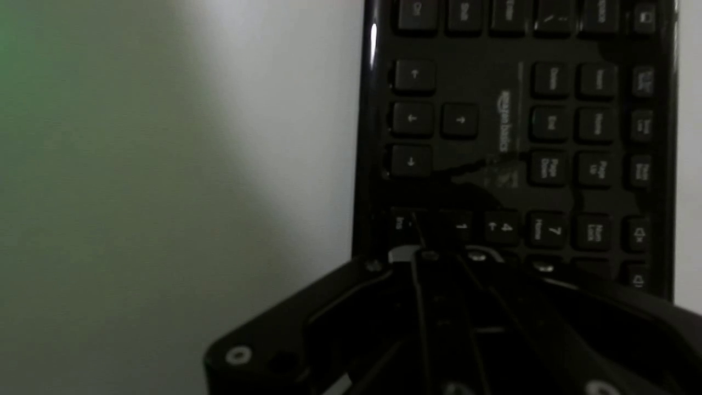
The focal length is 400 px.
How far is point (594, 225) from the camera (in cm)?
17.1
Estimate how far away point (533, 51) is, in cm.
17.6
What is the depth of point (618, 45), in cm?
17.5
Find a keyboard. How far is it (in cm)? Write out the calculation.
Position in the image: (517, 114)
Endpoints: (358, 144), (675, 149)
Span in the image = √((675 - 358)² + (149 - 144)²) = 317 px
Real span ≈ 13.6 cm
Distance from the camera = focal length · real span / span in the image = 400 · 13.6 / 317 = 17.2 cm
